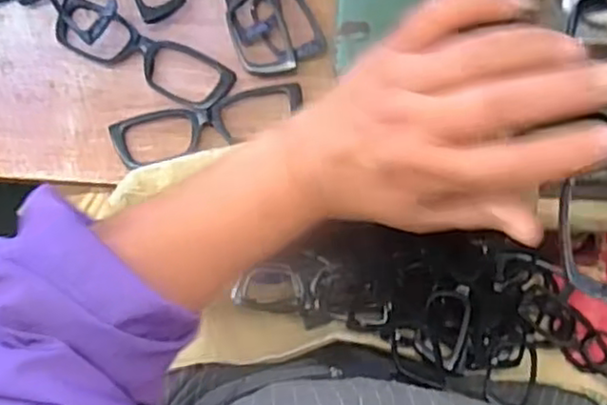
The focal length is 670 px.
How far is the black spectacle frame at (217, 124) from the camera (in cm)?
48.9
